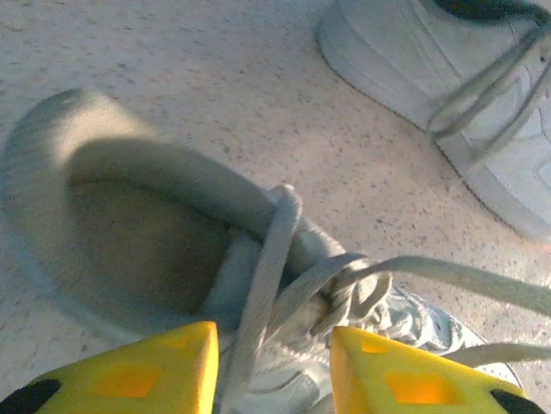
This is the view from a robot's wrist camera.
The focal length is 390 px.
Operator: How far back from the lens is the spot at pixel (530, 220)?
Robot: approx. 30.7 cm
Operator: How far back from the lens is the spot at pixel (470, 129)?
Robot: approx. 28.4 cm
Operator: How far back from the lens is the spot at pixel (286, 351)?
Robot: approx. 13.1 cm
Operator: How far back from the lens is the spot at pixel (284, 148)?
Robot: approx. 26.9 cm
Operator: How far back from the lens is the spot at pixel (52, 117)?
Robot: approx. 10.4 cm
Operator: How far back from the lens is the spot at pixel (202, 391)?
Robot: approx. 7.7 cm
